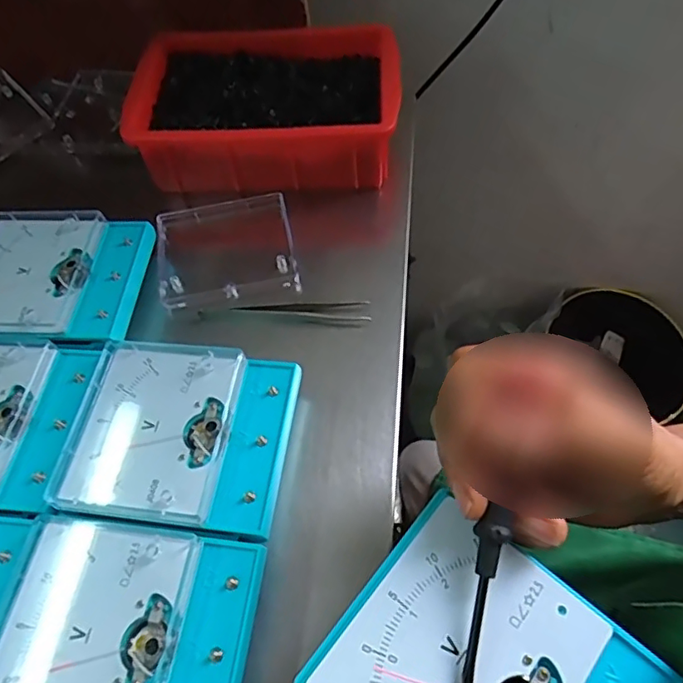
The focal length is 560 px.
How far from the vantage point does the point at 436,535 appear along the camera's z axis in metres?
0.23

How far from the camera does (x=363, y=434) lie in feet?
1.10

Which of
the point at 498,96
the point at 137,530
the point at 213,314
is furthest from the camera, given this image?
the point at 498,96

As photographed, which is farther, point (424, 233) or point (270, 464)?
point (424, 233)

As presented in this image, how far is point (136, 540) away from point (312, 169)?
28.4 cm

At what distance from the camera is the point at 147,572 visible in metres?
0.27

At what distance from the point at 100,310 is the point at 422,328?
0.69 metres

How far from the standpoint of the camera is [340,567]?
291 mm

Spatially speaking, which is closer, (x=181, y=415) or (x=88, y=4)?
(x=181, y=415)

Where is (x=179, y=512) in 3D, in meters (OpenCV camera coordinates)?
(-0.081, 0.085, 0.278)

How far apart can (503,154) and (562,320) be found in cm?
44.7

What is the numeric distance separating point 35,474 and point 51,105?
382mm

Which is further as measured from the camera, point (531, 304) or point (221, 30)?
point (531, 304)

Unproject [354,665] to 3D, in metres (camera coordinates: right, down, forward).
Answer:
(0.005, 0.122, 0.210)

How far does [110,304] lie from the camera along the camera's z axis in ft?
1.17

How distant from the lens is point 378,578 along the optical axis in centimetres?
22.5

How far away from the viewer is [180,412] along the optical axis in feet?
1.01

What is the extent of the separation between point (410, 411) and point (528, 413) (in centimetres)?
80.3

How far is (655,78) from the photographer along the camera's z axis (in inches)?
23.57

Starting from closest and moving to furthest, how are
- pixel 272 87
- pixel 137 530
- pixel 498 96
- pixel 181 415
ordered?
1. pixel 137 530
2. pixel 181 415
3. pixel 272 87
4. pixel 498 96

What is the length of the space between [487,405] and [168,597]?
17.2cm

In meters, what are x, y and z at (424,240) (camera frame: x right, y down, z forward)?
(0.129, -0.157, 0.868)

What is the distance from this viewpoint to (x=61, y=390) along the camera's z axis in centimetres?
32.6
